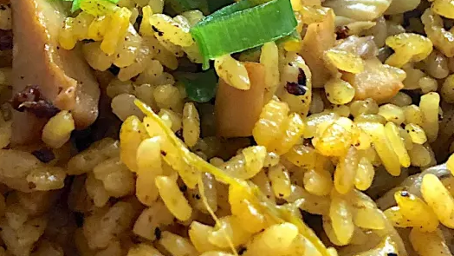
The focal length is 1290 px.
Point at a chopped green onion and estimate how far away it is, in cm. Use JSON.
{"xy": [245, 25], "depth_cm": 22.9}
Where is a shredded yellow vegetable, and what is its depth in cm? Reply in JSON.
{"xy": [280, 217], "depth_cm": 21.6}
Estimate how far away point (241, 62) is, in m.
0.226
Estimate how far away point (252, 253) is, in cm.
21.2
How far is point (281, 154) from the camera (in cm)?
22.5
